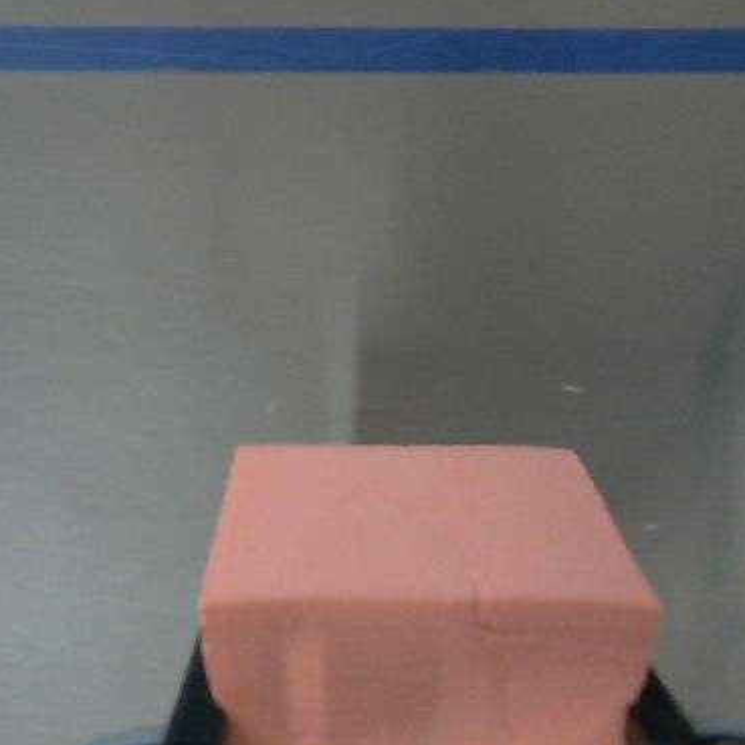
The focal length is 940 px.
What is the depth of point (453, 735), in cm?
13.2
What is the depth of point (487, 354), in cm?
22.2
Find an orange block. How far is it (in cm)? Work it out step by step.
Location: (431, 614)
Endpoints: (202, 630), (655, 630)
Span in pixels = 655 - 202 = 453 px
Actual span ~ 6.1 cm
Depth = focal length * actual span / span in pixels = 940 * 6.1 / 453 = 12.7 cm
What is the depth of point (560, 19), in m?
0.21
